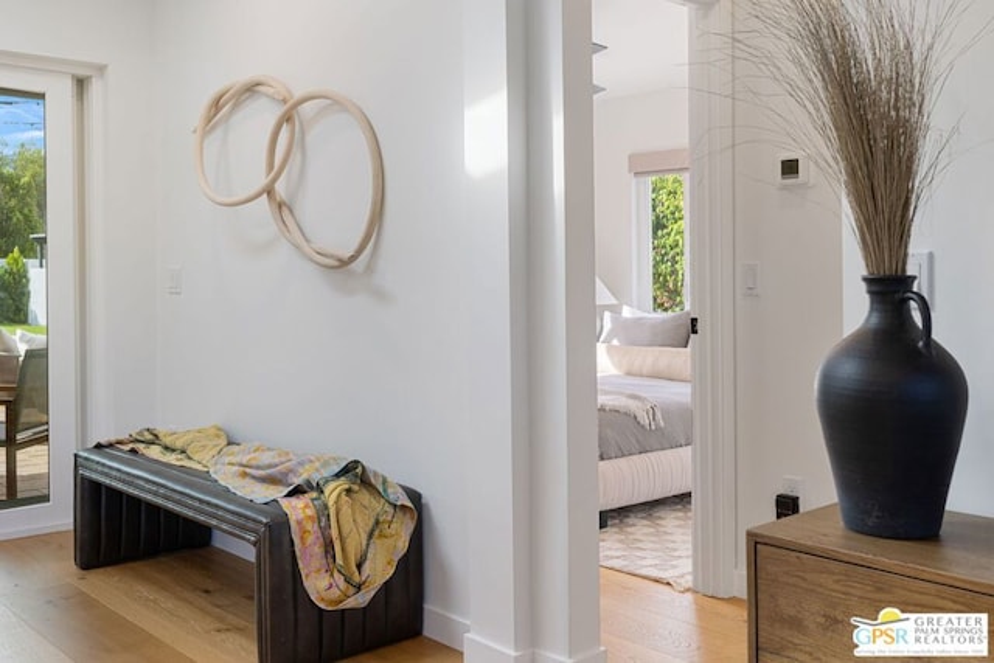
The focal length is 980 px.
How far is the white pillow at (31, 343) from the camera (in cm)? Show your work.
Edge pixels: (15, 339), (46, 339)
Physical span ≈ 13.2 cm
Span in the image = 46 - 15 = 31 px
Depth = focal length × physical span / span in the image = 980 × 13.2 / 31 = 417.3 cm
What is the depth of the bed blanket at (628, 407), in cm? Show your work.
Edge pixels: (597, 395), (664, 423)
Physical span ≈ 33.1 cm
Span in the image = √((664 - 597)² + (423 - 395)²) = 73 px
Depth = focal length × physical span / span in the image = 980 × 33.1 / 73 = 444.4 cm
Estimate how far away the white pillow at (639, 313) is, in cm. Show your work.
Edge pixels: (621, 309), (658, 314)
Physical span ≈ 25.7 cm
Span in the image = √((658 - 621)² + (314 - 309)²) = 37 px
Depth = focal length × physical span / span in the image = 980 × 25.7 / 37 = 680.7 cm
